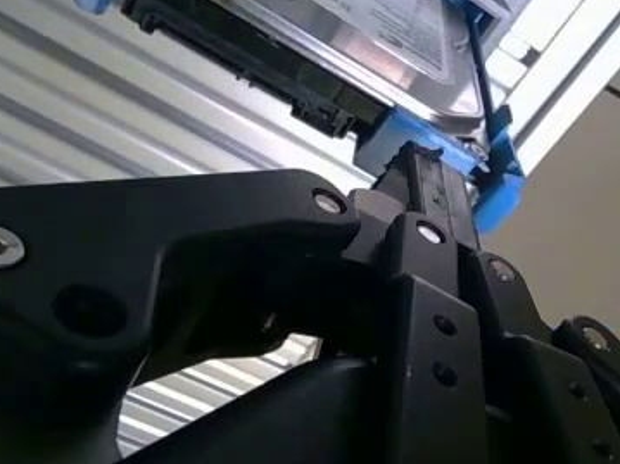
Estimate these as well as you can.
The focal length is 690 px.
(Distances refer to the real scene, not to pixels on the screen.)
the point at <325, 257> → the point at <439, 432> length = 4.1 centimeters
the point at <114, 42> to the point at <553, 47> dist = 20.9 centimeters
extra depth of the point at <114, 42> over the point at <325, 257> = 22.7 centimeters
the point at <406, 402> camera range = 7.6 centimeters
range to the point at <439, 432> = 7.5 centimeters
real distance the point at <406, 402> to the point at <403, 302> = 2.0 centimeters
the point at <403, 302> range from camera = 9.4 centimeters
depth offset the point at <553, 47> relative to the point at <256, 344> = 20.3 centimeters
